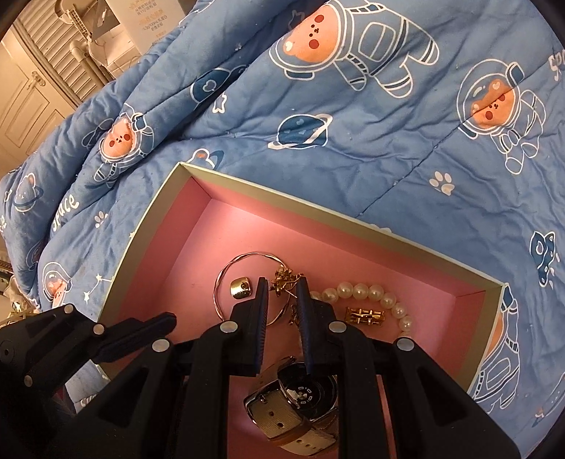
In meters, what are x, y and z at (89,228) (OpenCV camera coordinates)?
(-0.207, 0.000, 0.175)

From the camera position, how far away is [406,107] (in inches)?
4.82

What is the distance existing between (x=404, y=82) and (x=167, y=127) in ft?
0.653

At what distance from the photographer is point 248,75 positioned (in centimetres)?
14.6

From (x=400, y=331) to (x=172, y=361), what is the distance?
12.1 cm

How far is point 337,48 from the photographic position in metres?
0.103

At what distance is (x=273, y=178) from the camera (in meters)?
0.166

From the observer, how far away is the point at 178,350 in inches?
2.73

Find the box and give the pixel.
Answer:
(318, 205)

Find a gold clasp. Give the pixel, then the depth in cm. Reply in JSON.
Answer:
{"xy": [365, 316], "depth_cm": 11.8}

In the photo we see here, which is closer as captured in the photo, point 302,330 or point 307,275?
point 302,330

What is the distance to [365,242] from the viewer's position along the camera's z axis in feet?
0.356

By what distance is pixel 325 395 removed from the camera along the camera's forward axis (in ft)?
0.325

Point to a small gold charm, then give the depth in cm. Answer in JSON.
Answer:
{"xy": [284, 281], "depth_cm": 13.6}

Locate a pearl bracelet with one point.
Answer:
[369,293]

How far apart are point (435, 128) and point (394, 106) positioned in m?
0.039

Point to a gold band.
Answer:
(240, 288)

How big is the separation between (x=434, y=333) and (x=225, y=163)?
20.0 centimetres

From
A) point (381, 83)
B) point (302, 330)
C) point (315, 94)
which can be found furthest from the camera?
point (315, 94)

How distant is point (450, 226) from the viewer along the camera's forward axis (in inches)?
4.94

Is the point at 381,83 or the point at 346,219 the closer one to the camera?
the point at 346,219

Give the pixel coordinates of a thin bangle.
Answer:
(223, 282)

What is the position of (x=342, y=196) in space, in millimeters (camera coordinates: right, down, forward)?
(41, -23, 151)
